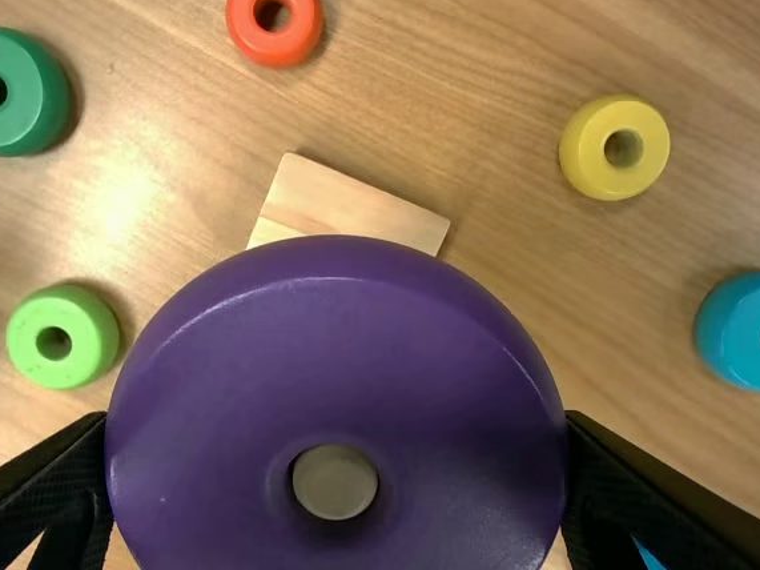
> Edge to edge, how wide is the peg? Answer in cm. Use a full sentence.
In reality, the peg is 1.3 centimeters wide.
